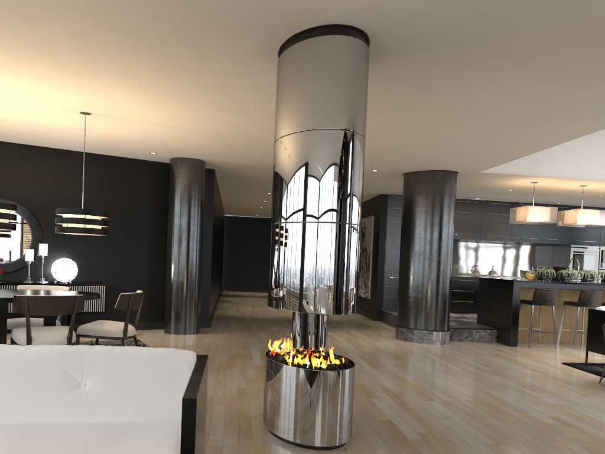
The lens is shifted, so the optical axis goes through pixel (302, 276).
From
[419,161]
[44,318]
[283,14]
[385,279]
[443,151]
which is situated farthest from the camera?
[385,279]

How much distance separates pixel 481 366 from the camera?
658cm

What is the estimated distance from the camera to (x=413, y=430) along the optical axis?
3.92m

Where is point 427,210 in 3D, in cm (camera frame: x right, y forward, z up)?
(197, 823, 105)

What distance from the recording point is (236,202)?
1421cm

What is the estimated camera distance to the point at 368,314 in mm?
11790

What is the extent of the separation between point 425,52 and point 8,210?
430 cm

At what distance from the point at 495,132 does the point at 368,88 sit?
2000mm

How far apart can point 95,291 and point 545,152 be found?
7.24 meters

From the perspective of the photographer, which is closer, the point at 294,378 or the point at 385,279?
the point at 294,378

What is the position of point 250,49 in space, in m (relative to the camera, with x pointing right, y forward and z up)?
(-0.38, 3.77, 1.64)

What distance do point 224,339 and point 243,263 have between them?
11.3 meters

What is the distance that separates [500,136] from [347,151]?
11.0 feet

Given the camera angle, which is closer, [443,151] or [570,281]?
[443,151]

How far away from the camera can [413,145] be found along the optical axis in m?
6.53

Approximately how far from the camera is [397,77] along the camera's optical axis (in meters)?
4.19

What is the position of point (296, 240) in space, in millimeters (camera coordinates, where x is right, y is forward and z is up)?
(-41, 3438, 242)

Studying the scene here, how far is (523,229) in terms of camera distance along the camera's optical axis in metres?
11.6

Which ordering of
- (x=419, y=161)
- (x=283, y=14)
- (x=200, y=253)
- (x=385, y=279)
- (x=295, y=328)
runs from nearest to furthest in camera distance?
(x=283, y=14), (x=295, y=328), (x=419, y=161), (x=200, y=253), (x=385, y=279)

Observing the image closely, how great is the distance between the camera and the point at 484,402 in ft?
15.7

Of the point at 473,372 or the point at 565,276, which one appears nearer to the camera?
the point at 473,372

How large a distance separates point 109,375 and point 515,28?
310cm

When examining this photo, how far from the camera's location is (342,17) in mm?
3205
